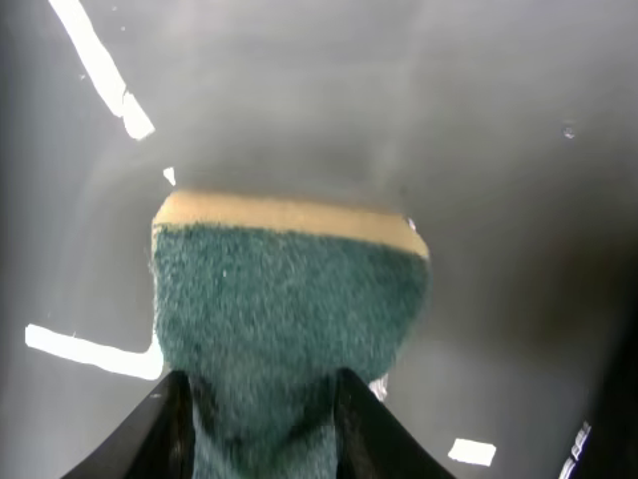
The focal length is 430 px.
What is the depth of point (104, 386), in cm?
12.2
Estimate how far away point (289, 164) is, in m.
0.105
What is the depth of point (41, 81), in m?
0.102
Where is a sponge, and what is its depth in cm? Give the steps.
Position in the image: (291, 278)
Edges: (157, 333), (402, 341)
Size in pixels = √((402 - 157)² + (341 - 333)²) = 245 px
Physical size ≈ 4.9 cm
Distance = focal length · physical size / size in pixels = 430 · 4.9 / 245 = 8.6 cm
